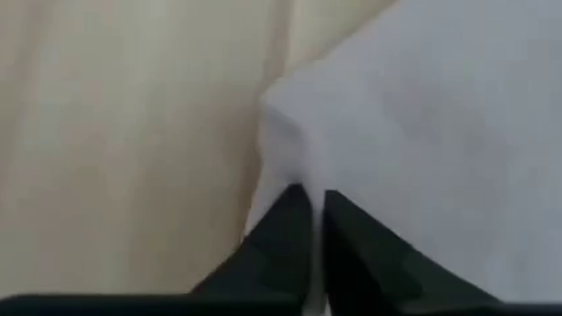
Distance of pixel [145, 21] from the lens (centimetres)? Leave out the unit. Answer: 12.9
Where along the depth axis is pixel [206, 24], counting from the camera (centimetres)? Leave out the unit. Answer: 13.4
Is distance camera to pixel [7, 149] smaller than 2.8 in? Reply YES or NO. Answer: NO
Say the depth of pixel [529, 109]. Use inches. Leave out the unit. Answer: 6.6
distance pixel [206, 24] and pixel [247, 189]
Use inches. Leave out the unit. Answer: 2.1
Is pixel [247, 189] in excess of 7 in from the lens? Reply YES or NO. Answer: NO
